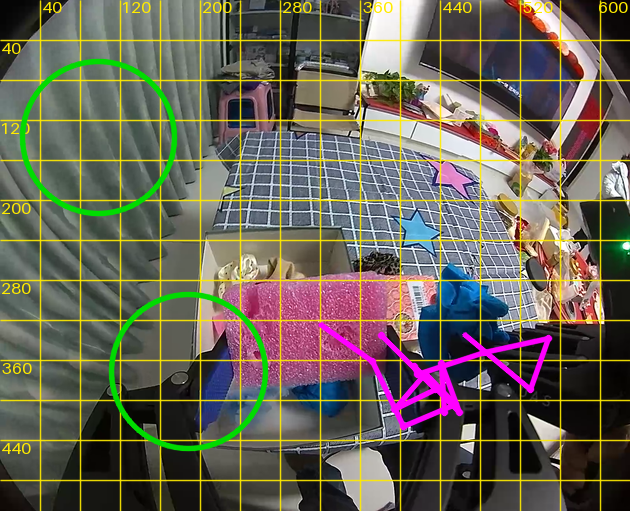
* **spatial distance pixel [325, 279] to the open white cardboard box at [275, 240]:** 27.0 centimeters.
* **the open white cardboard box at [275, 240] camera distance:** 35.6 centimeters.
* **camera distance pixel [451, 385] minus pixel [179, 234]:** -99.7 centimeters.
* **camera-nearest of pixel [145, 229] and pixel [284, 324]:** Pixel [284, 324].
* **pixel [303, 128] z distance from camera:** 123.0 centimeters.
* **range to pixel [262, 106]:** 121.1 centimeters.
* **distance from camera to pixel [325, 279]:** 9.7 centimeters.
